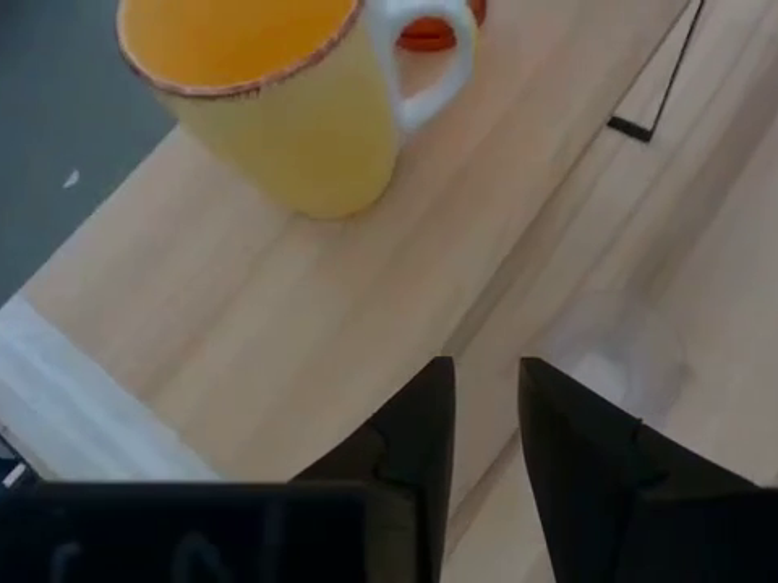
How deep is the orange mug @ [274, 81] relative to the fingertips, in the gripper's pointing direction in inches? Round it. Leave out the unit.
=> 3
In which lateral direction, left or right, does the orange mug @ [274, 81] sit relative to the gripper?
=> left
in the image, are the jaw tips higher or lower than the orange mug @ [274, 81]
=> lower
